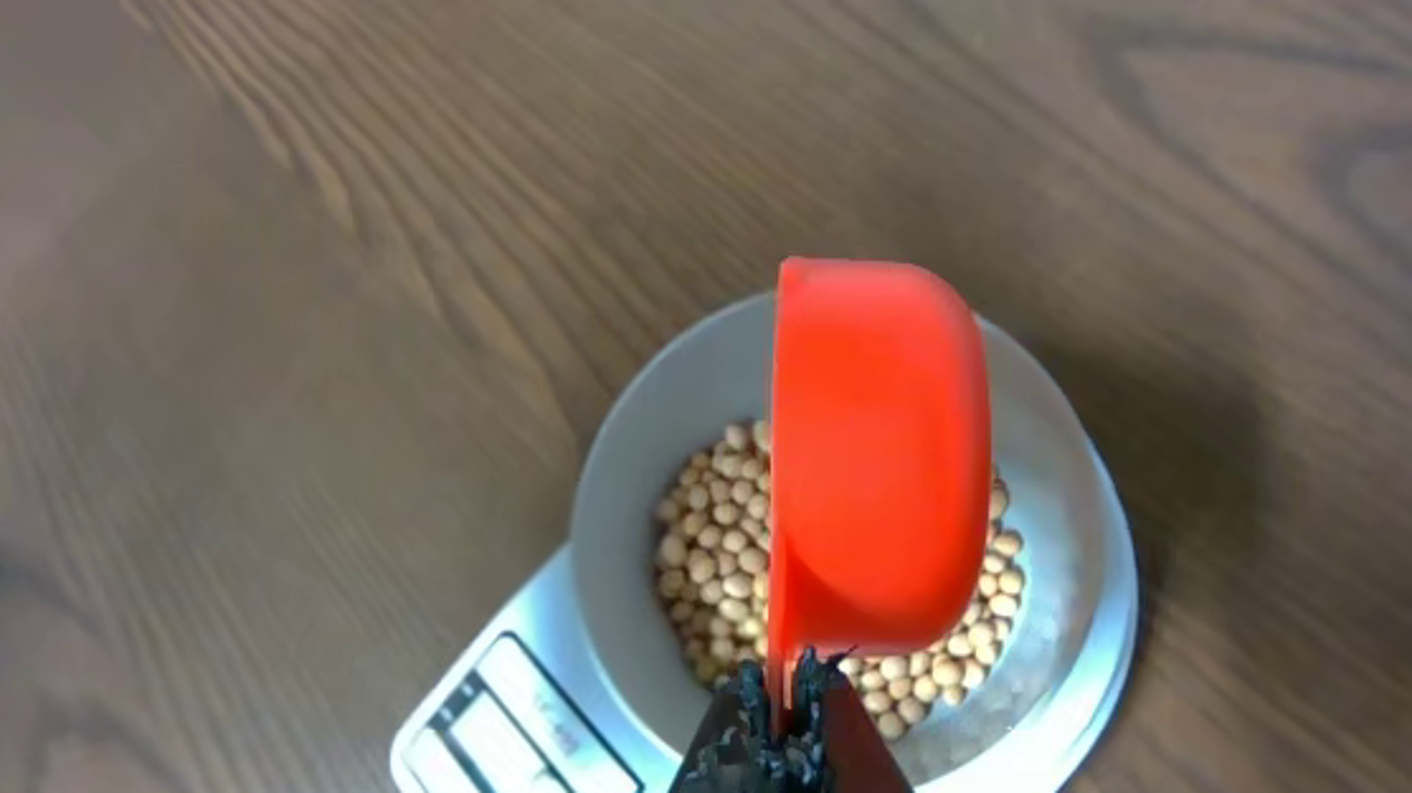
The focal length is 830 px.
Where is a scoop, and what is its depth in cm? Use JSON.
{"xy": [883, 452], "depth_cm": 10.6}
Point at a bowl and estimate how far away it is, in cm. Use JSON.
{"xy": [698, 391], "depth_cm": 21.7}
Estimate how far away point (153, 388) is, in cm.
35.9
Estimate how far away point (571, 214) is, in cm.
33.7
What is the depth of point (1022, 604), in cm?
20.3
